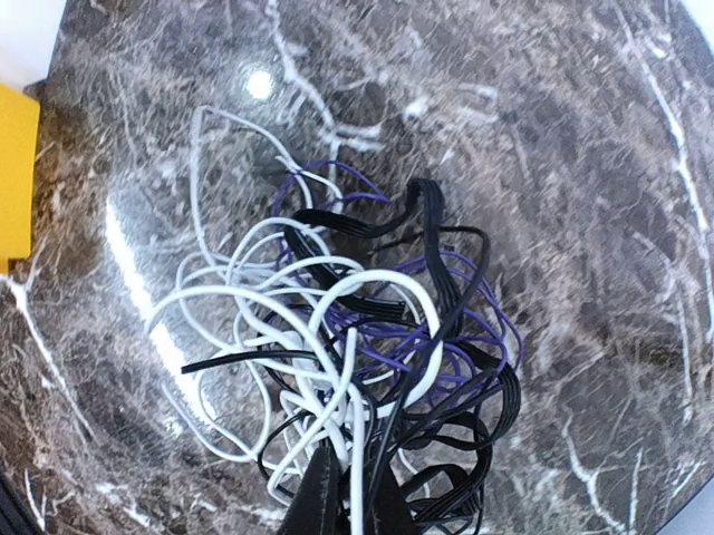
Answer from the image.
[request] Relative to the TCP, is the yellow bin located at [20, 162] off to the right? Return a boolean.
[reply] false
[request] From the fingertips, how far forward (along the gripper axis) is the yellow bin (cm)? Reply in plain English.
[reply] Moving straight along its axis, the tool tip reaches the level of the yellow bin after 11.5 cm.
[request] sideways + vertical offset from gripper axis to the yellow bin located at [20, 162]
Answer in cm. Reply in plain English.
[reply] To line the gripper up with the yellow bin located at [20, 162] in its own frame, it should move 19.7 cm to the left and 7.3 cm up.
